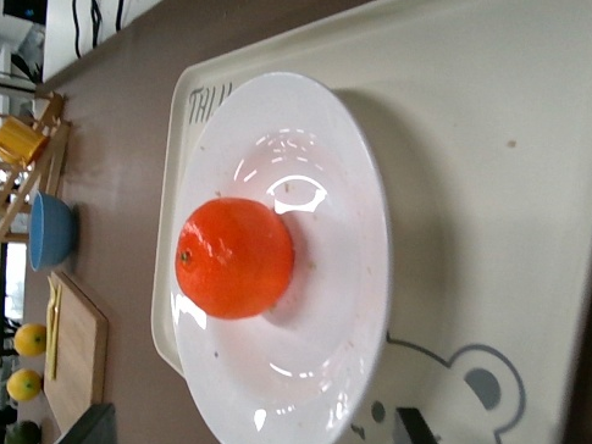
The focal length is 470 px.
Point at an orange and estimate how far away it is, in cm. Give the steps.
Pixel: (234, 247)
Endpoints: (225, 317), (243, 199)
Span in pixels = sqrt((243 - 225)^2 + (317 - 199)^2) = 119 px
Real span: about 6.8 cm
Depth = focal length * real span / span in pixels = 470 * 6.8 / 119 = 26.9 cm
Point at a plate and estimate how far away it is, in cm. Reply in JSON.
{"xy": [278, 378], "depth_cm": 30.0}
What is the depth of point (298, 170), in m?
0.279
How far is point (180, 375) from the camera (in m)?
0.433
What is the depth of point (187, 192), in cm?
35.8
